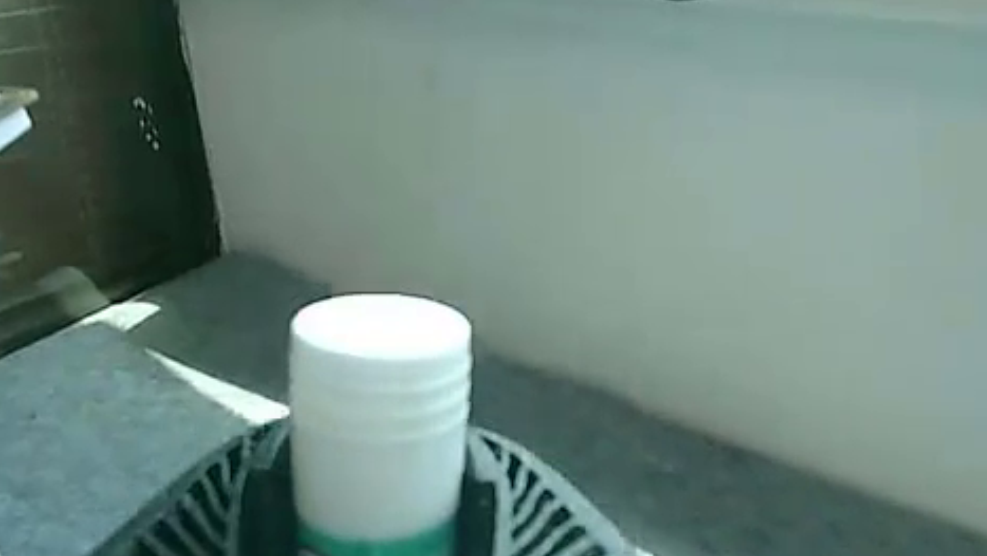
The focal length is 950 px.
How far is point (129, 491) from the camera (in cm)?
54.2
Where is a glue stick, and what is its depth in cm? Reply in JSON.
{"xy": [379, 360], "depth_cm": 10.8}
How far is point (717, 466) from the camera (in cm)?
51.8
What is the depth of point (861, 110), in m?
0.421
